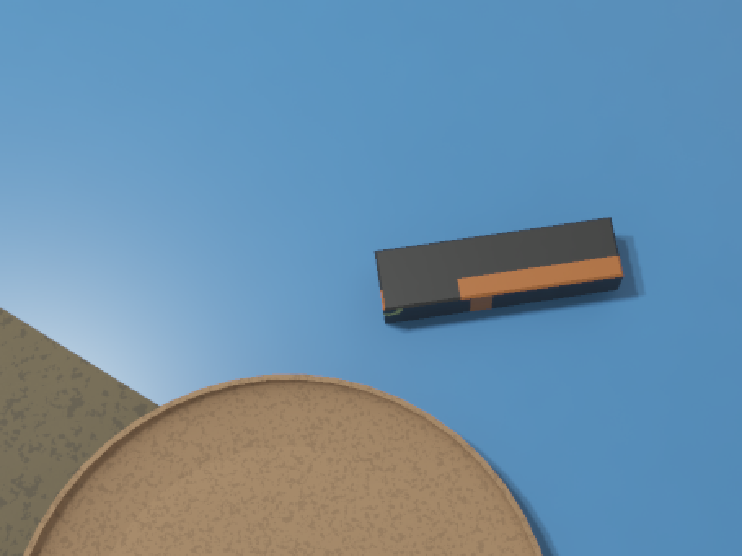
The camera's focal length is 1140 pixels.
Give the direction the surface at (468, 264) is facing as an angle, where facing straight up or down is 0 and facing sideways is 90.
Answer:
0 deg
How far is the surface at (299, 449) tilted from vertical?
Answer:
86 deg
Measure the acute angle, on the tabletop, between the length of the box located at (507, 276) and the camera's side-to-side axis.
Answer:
8 deg
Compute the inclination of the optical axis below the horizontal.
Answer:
70 deg
